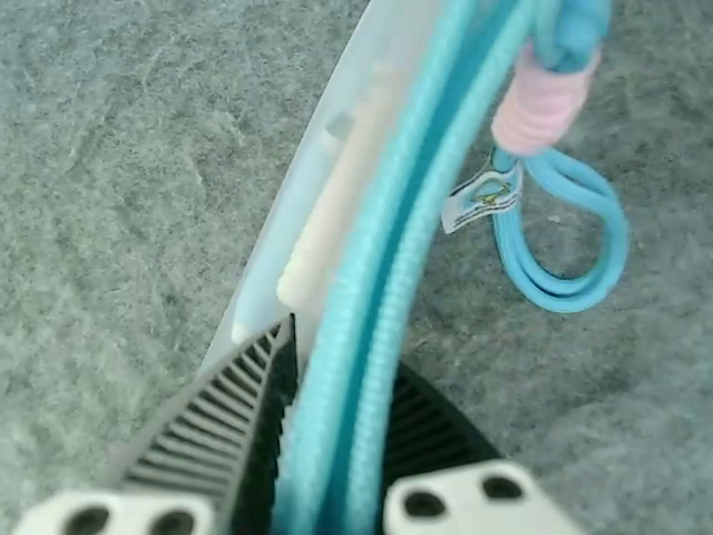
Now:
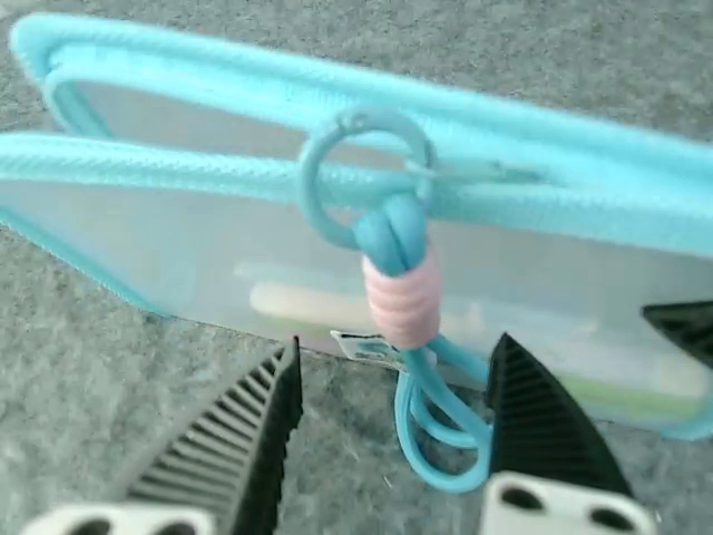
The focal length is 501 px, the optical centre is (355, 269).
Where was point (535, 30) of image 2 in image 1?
out of view
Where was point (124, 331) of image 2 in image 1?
[140, 309]
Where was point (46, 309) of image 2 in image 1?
[47, 265]
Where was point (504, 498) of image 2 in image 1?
on the gripper
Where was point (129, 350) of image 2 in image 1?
[147, 333]
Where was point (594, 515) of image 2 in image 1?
on the gripper
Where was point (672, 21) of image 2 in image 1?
out of view
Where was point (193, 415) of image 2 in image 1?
on the gripper
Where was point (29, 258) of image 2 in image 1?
[22, 196]
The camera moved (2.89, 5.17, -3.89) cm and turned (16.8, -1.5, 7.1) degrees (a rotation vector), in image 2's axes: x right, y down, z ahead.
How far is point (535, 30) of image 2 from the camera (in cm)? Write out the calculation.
In image 1: out of view, so can't triangulate
Depth ≈ 28.1 cm
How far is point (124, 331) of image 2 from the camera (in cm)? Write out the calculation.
In image 1: (140, 309)
Lens distortion: small
With the camera's turn undone = (140, 309) rotated by (-16.8, 1.5, -7.1) degrees = (156, 492)
Shift in y = 492 - 331 = 161 px
Pixels from centre = 492 - 269 = 223 px
Depth = (focal length · move down - pixels from centre · move ahead) / shift = (501 · 5.17 - 223 · (-3.89)) / 161 = (2590.17 - (-867.47)) / 161 = 3457.64 / 161 = 21.5 cm
